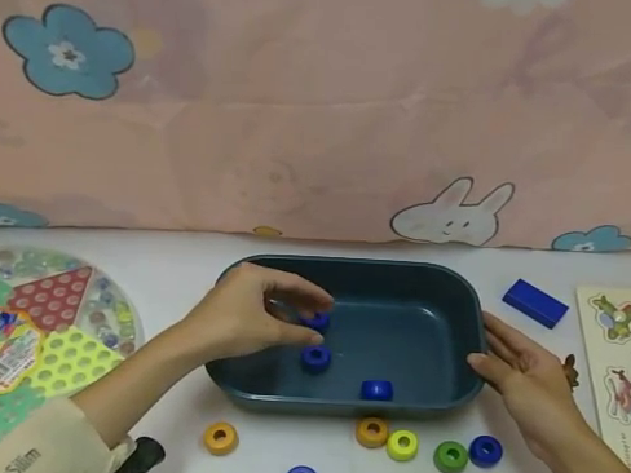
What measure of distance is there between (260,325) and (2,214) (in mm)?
362

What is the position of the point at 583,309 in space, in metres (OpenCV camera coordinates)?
(0.281, 0.086, 0.634)

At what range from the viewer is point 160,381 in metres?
0.405

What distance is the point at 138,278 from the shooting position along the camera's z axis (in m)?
0.623

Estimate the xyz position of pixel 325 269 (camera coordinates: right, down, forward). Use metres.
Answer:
(0.010, 0.039, 0.636)

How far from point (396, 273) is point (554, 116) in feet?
0.707

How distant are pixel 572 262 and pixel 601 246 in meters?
0.037

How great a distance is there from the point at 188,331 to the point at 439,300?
0.283 m

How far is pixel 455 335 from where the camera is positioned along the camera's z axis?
1.948 feet

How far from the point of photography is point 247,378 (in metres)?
0.568

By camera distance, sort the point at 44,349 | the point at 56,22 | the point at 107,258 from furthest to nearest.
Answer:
the point at 107,258 → the point at 44,349 → the point at 56,22

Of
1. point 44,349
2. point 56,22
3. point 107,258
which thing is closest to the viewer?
point 56,22

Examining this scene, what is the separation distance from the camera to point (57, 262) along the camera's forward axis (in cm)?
64.7

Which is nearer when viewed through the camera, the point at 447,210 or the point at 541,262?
the point at 447,210

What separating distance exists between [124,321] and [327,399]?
21.9 centimetres

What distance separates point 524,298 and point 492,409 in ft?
0.476

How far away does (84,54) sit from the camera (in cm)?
45.4

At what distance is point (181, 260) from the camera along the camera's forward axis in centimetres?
63.4

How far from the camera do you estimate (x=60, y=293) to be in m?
0.607

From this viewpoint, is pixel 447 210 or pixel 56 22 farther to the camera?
pixel 447 210

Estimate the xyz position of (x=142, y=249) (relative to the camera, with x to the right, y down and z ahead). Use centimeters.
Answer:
(-18.4, 1.6, 65.8)

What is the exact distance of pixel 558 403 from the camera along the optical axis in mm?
442

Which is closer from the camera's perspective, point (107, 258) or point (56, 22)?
point (56, 22)
